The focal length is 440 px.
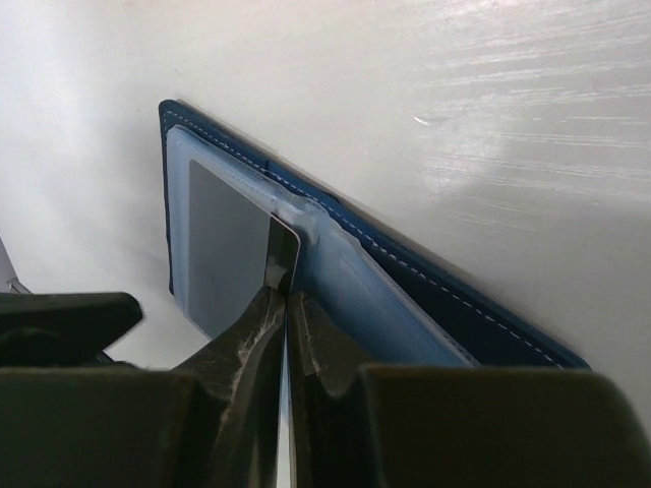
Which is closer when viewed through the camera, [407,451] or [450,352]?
[407,451]

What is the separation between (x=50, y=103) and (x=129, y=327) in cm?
15.5

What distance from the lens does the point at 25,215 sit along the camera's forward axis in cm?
39.2

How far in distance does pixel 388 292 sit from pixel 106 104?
0.550ft

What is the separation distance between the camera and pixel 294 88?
0.124 m

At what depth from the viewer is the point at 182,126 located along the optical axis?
16.0 cm

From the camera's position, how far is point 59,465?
2.8cm

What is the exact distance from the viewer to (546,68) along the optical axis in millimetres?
84

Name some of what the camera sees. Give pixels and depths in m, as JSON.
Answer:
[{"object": "open card holder", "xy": [435, 295], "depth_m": 0.112}]

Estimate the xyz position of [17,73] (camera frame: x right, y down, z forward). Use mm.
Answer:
(-197, -109, 264)

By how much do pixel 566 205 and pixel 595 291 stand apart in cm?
1.9

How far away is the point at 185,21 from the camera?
14.3cm

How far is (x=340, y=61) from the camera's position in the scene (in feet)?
0.366

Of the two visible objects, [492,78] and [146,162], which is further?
[146,162]

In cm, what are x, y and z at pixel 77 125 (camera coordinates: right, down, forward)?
(-13.8, -6.6, 23.3)

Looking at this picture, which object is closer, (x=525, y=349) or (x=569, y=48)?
(x=569, y=48)

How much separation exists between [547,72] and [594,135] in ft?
0.047

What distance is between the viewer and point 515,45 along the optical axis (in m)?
0.086
